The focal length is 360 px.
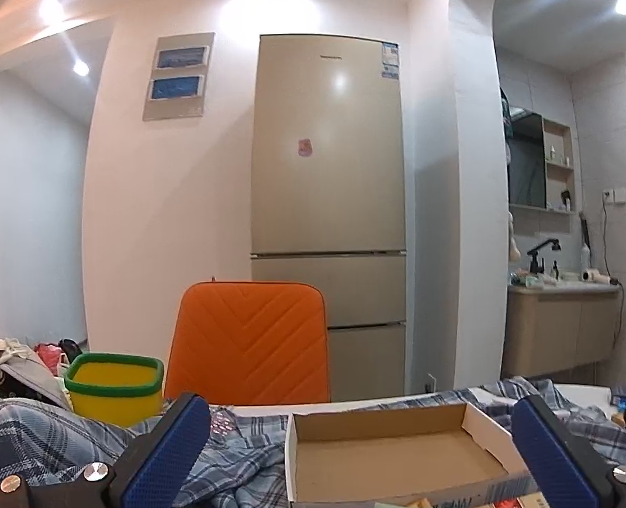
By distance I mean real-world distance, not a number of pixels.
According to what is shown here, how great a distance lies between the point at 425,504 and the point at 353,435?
197mm

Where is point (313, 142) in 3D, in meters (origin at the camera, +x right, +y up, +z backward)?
(-0.004, 0.376, -1.176)

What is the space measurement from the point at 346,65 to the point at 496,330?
1.211 metres

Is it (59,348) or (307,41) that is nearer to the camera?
(307,41)

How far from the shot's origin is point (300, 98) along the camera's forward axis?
1.170 meters

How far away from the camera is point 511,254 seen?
1364 mm

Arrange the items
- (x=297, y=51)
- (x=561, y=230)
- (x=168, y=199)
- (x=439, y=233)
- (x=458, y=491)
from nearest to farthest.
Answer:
(x=458, y=491)
(x=297, y=51)
(x=439, y=233)
(x=168, y=199)
(x=561, y=230)

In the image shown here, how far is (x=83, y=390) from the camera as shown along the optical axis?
0.361 m

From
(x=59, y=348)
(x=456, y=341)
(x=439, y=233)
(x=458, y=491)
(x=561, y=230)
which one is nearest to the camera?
(x=458, y=491)

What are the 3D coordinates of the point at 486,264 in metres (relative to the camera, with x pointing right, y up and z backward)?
(0.691, -0.033, -1.326)

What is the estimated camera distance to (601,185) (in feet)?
5.551

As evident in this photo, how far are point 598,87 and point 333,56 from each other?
1856mm

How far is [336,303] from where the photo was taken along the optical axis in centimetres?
118.3

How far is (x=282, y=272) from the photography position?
3.824ft

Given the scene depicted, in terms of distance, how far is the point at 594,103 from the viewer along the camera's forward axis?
1677mm

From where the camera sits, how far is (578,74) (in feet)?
5.811

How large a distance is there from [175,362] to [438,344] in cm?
114.6

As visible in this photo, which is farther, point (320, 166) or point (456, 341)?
point (456, 341)

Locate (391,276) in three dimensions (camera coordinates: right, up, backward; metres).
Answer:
(0.267, -0.076, -1.206)

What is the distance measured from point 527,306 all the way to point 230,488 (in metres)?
1.457

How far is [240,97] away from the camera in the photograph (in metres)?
1.655

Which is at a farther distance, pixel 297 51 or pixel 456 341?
pixel 456 341

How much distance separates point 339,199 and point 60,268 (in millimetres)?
2988
